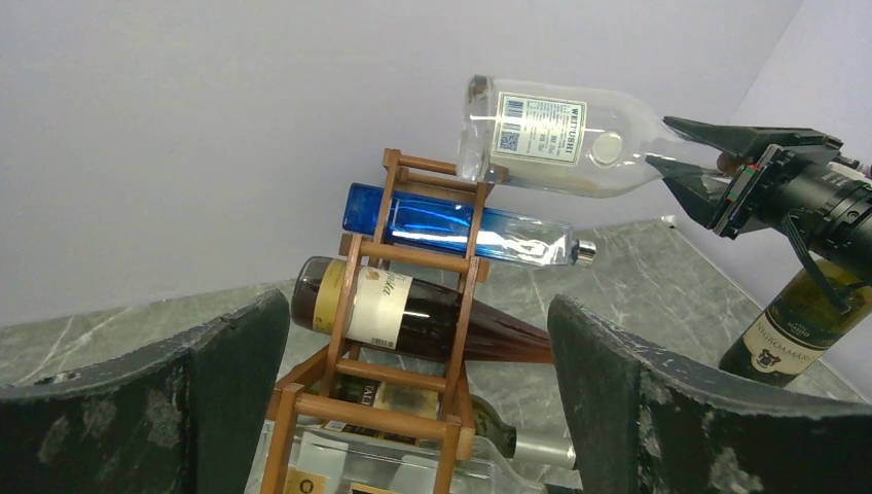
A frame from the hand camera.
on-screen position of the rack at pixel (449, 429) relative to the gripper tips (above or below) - below
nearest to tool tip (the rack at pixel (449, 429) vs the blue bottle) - the rack
